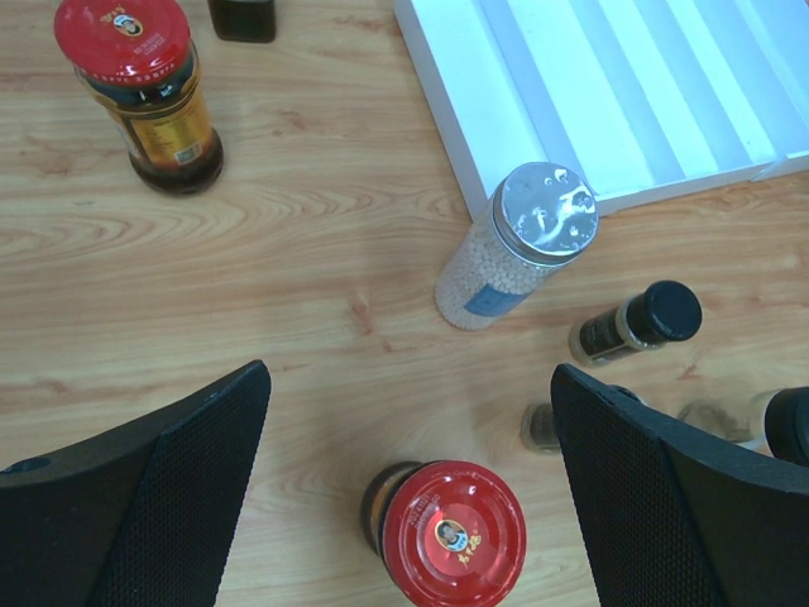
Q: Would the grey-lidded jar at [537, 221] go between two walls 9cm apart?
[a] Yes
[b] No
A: [a]
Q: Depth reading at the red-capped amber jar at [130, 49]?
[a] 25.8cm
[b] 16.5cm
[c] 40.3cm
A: [a]
